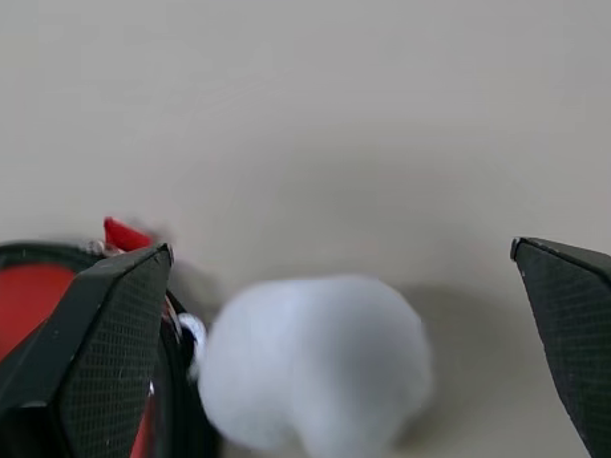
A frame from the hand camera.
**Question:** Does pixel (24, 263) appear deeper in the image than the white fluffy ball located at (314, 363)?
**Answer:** yes

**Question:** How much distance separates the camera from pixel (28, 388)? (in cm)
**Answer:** 5.9

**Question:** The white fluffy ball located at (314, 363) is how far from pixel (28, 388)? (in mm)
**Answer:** 86

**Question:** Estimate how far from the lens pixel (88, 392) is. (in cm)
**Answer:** 6.4

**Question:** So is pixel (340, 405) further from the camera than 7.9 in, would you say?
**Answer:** no

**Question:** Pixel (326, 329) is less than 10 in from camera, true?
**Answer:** yes

